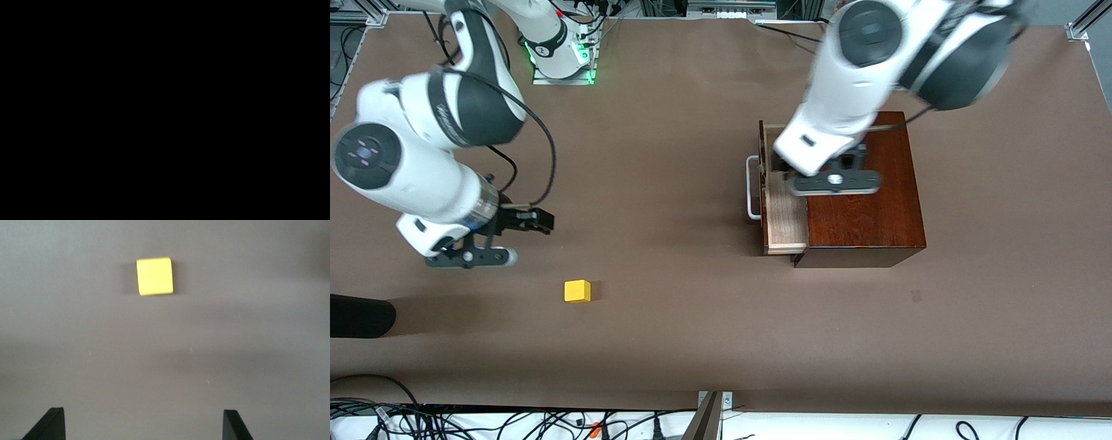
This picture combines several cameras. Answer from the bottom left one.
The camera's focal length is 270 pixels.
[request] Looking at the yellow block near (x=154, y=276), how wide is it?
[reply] ~52 mm
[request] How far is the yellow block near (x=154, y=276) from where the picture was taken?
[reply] ~388 mm
